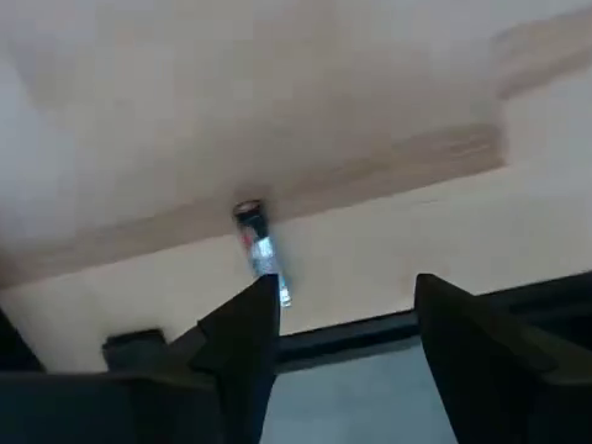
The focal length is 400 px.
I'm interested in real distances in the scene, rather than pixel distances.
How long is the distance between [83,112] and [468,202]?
134 millimetres

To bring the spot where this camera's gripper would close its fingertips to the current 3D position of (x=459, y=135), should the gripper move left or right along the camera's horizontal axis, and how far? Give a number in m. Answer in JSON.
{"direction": "right", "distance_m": 0.038}

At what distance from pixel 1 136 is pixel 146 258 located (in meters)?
0.062

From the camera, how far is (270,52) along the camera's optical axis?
0.390 feet

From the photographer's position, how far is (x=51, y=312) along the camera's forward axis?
0.176m

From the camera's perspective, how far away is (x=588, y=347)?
0.173m

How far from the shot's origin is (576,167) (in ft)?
0.435

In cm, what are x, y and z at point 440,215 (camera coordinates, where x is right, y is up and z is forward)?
(5.3, 0.3, 14.4)

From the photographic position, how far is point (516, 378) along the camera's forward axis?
0.061 metres

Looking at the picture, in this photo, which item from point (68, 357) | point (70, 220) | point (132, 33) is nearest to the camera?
point (132, 33)

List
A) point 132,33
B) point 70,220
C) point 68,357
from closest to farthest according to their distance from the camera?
point 132,33
point 70,220
point 68,357

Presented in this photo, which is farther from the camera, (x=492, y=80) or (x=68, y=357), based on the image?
(x=68, y=357)

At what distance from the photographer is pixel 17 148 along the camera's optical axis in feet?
0.453

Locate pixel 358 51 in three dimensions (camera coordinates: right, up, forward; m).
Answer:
(0.019, 0.051, 0.118)

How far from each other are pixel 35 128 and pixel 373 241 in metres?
0.122

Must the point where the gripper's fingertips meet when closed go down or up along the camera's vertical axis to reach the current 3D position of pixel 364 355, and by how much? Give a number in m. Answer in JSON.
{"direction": "down", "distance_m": 0.042}

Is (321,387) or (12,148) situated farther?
(321,387)

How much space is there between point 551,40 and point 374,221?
78mm

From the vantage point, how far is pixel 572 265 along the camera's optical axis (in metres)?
0.154

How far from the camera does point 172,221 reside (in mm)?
150

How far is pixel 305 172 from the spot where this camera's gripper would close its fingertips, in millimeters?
49

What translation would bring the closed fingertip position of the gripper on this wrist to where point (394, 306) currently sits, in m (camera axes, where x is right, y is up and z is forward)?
(0.026, -0.016, 0.058)

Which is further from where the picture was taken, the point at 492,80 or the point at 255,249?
the point at 255,249

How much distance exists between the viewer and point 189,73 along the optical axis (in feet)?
0.404

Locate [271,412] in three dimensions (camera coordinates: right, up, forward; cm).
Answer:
(-1.2, -9.9, 20.6)

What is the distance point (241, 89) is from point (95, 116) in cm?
4.8

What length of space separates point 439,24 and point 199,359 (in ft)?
0.357
